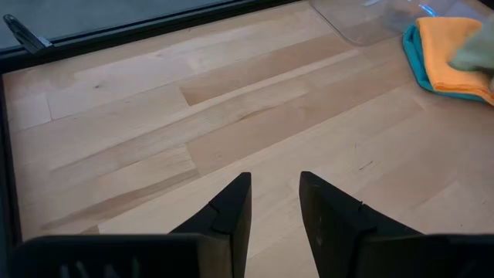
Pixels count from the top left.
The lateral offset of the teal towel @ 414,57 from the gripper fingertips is 25.0cm right.
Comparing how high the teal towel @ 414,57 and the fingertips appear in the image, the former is higher.
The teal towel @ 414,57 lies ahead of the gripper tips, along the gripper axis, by 31.9cm.
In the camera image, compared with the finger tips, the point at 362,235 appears lower.
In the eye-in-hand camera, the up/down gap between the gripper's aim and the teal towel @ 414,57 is 4.7cm up.
